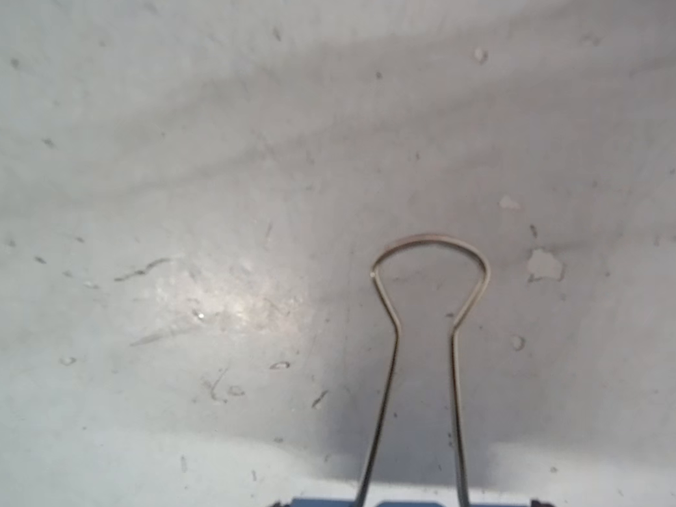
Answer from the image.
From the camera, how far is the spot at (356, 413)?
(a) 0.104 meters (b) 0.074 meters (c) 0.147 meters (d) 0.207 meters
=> a
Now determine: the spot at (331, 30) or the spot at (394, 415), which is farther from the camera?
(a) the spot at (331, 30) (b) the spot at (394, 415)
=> b
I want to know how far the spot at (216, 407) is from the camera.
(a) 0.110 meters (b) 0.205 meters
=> a
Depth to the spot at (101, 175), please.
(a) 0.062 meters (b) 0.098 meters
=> b
